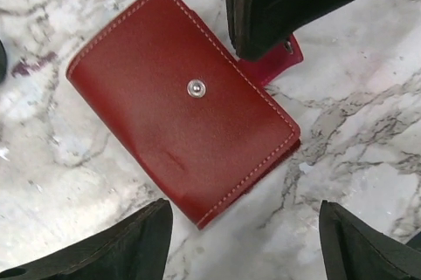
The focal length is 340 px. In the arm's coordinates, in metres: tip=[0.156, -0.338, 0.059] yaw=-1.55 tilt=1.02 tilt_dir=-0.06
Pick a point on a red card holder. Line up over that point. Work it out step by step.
Red card holder: at (183, 103)
Where the gripper would land: (237, 211)
Offset right in the image: about -0.029 m
Offset up in the image: about 0.053 m
Image right, in the arm's axes = (cos(yaw), sin(yaw)) = (cos(-1.55), sin(-1.55)) = (0.021, -1.000)
Image up, in the arm's axes = (-sin(yaw), cos(yaw)) = (1.000, 0.021)
Move = offset right * image right + offset up * image up = -0.029 * (0.021, -1.000) + 0.053 * (1.000, 0.021) = (0.052, 0.030) m
Target = tip + move = (0.156, -0.338) + (0.052, 0.030) = (0.208, -0.308) m
Length of the move = sqrt(0.052^2 + 0.030^2) = 0.060 m
Already lined up (within 0.02 m)? 0.060 >= 0.02, so no
